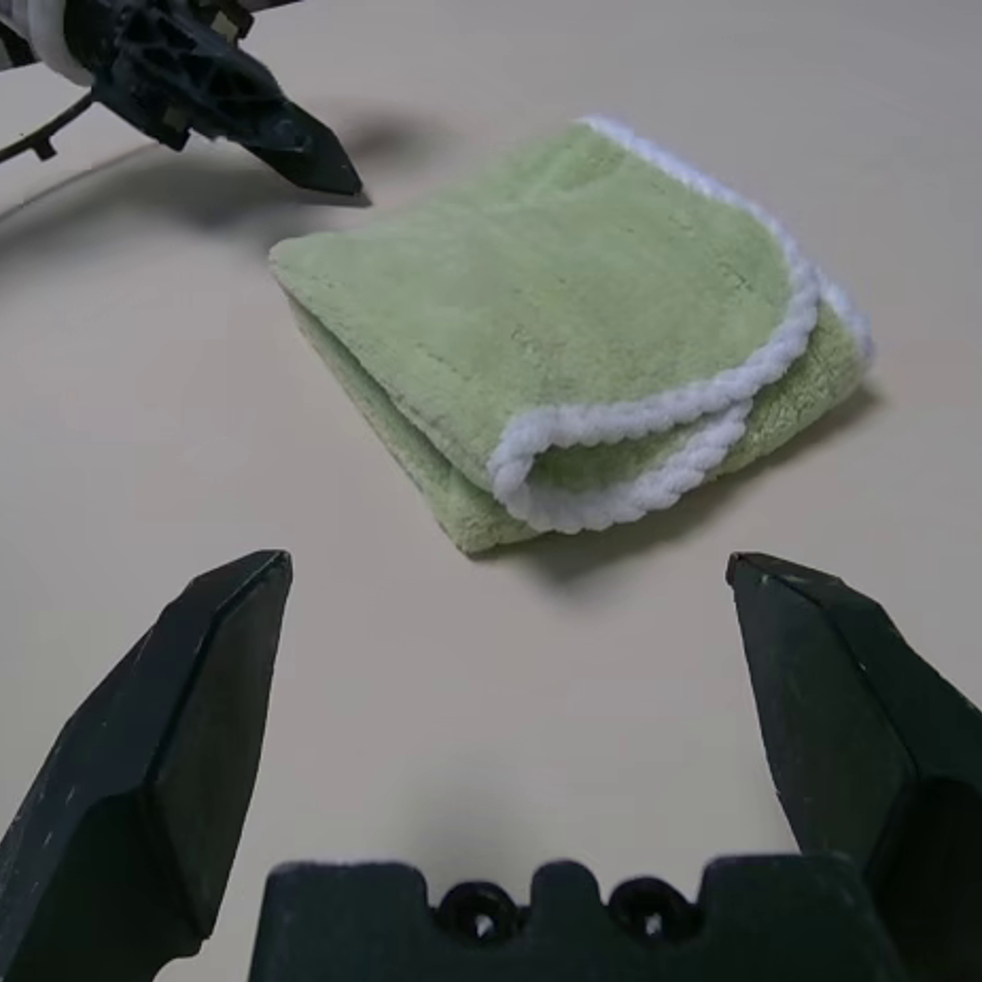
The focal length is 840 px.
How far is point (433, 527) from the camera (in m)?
0.229
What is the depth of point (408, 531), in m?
0.228
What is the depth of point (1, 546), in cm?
23.7
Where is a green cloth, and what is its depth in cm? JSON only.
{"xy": [584, 334], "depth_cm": 22.9}
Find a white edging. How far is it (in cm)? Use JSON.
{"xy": [720, 397], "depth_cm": 21.8}
